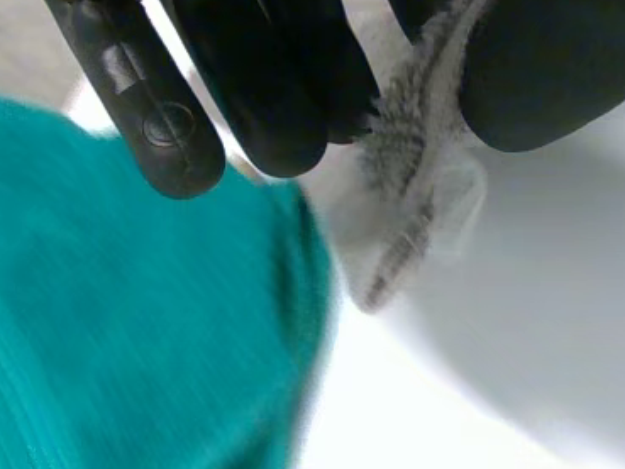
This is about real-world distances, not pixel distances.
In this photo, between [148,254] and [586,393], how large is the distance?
0.18 meters

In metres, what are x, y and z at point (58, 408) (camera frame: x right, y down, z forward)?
(-0.092, 0.063, 0.253)

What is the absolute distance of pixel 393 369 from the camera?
11.84 inches

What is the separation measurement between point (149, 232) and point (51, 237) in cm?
4.0

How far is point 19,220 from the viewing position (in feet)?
0.89

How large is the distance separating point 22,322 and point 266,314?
0.09 m

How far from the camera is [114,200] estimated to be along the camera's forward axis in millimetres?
263

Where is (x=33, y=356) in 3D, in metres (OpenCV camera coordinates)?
(-0.104, 0.045, 0.259)

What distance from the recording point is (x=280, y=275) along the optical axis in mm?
263

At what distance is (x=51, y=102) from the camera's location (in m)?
0.70

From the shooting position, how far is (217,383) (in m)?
0.25

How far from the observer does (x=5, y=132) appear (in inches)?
10.92

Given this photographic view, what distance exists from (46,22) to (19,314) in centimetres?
49.7

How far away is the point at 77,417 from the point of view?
0.25 meters

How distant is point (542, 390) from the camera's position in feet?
0.87

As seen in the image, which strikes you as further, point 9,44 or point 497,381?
point 9,44

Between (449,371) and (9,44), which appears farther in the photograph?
(9,44)

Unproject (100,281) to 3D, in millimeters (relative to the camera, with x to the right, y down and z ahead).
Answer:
(-80, 18, 261)

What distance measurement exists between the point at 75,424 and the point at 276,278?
8.9cm
